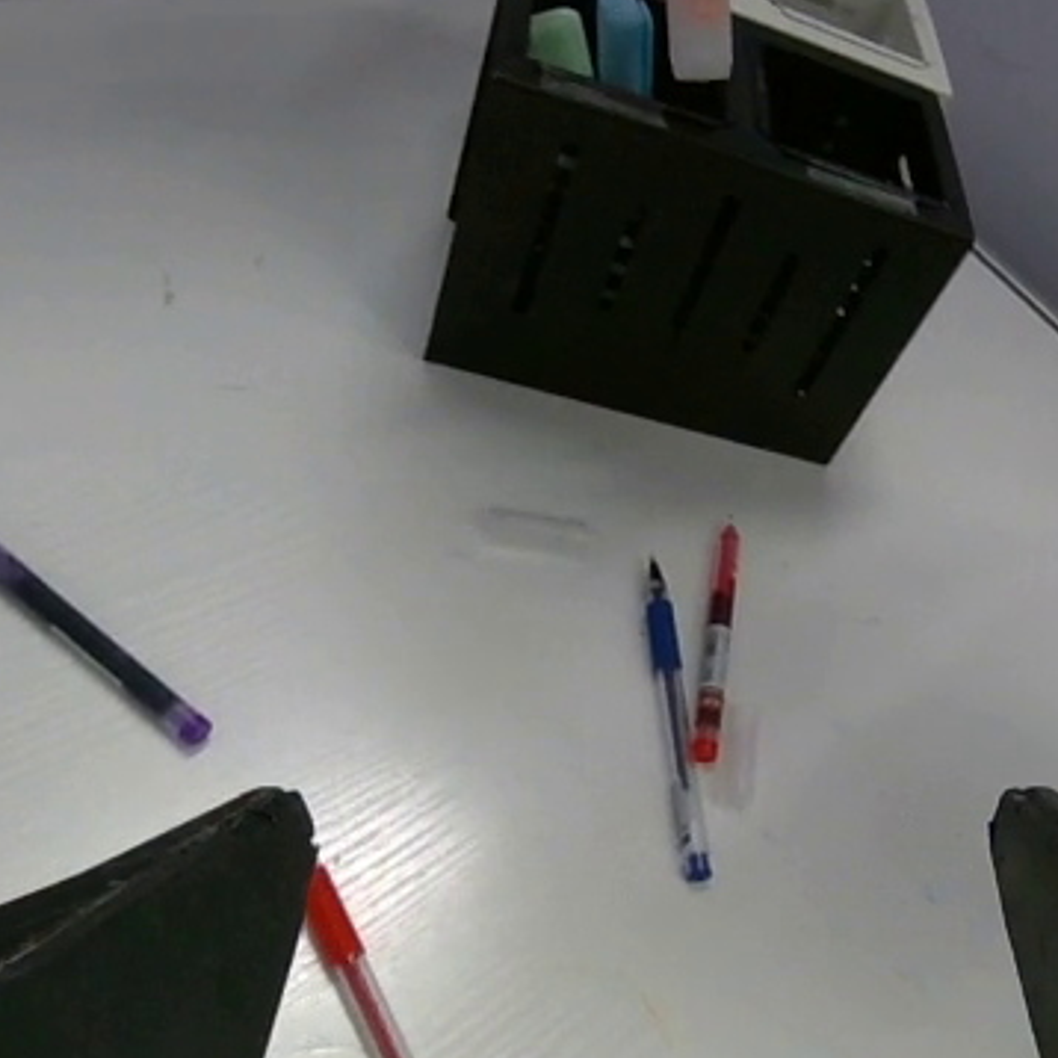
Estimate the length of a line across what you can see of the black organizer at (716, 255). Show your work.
Real size: about 18.6 cm
Edges: (464, 149), (947, 276)
Size in the image = sqrt((947 - 464)^2 + (276 - 149)^2) = 499 px
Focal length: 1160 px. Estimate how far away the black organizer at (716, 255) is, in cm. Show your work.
Depth = focal length * real size / size in the image = 1160 * 18.6 / 499 = 43.2 cm
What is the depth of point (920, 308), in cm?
45.9
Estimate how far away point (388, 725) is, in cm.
37.8
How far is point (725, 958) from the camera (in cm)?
37.6
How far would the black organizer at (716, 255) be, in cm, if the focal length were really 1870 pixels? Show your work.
Depth = focal length * real size / size in the image = 1870 * 18.6 / 499 = 69.7 cm
